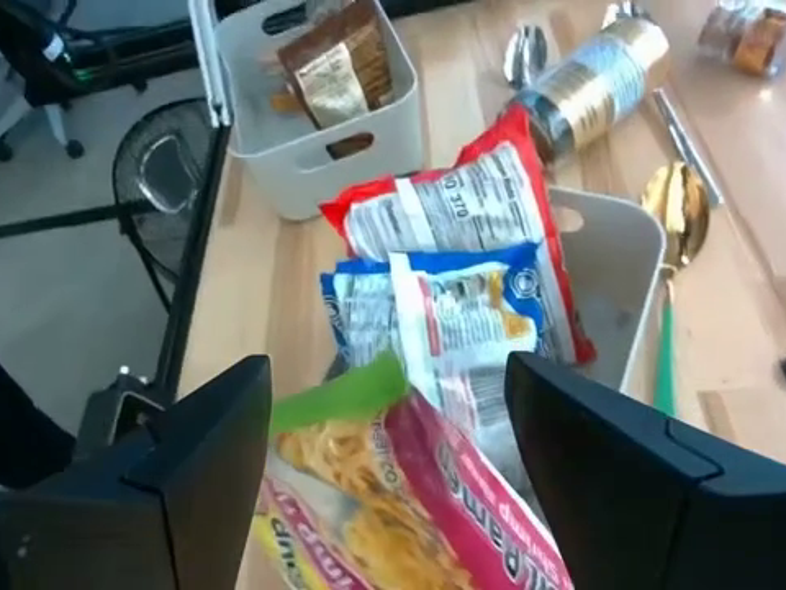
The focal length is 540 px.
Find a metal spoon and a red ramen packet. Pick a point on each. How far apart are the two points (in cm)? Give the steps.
Metal spoon: pixel (528, 46), depth ≈ 43.3 cm
Red ramen packet: pixel (474, 205), depth ≈ 25.5 cm
Offset across the image ≈ 18.0 cm
Depth offset = 43.3 - 25.5 = 17.8 cm
Distance = √(offset across the image² + depth offset²) = √(18.0² + 17.8²) = 25.3 cm
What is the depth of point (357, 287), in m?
0.255
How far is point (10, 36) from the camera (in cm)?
57.1
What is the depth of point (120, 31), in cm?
63.9
